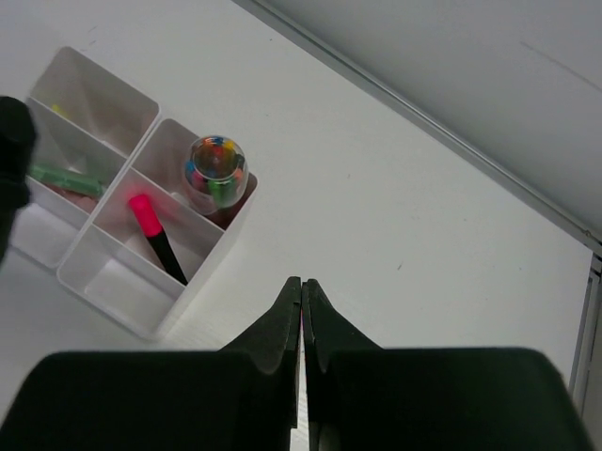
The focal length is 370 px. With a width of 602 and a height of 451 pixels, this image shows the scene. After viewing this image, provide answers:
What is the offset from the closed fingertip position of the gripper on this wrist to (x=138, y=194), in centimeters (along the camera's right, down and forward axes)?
(-14.5, -5.3, 17.4)

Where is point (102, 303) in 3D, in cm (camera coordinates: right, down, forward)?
(-20.0, 7.1, 35.6)

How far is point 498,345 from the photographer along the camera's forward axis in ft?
1.534

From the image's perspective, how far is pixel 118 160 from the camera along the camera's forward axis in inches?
12.12

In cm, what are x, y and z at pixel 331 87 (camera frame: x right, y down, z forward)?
(3.5, -20.7, 53.6)

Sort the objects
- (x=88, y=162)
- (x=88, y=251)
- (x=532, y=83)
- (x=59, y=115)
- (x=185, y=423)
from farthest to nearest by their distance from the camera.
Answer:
(x=532, y=83) → (x=88, y=162) → (x=88, y=251) → (x=59, y=115) → (x=185, y=423)

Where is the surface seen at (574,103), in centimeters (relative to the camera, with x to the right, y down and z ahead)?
(35.5, -16.9, 48.8)

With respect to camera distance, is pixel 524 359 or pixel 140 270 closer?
pixel 524 359

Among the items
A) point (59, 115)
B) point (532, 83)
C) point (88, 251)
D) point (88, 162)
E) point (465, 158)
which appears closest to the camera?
point (59, 115)

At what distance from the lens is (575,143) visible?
0.527 m

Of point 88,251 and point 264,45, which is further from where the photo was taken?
point 264,45

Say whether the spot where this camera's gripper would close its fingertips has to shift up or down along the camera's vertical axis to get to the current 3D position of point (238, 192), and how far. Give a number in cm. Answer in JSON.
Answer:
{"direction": "up", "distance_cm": 4.9}

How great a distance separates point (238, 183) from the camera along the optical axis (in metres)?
0.264

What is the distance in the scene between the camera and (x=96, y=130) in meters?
0.394

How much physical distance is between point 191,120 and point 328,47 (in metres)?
0.259

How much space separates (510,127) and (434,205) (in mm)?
183

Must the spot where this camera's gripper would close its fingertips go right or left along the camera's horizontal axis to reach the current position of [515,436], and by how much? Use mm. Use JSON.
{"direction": "right", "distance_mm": 19}

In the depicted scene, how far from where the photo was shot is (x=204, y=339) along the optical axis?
37.2 centimetres

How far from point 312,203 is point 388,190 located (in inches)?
4.41

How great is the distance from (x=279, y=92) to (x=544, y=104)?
0.366 meters

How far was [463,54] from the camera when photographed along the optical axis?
0.508 meters

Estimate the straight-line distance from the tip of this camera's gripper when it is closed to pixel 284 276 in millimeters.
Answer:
273

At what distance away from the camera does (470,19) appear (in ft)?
1.542

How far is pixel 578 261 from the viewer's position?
559 mm

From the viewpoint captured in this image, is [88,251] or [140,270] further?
[140,270]

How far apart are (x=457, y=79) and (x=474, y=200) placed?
180 mm
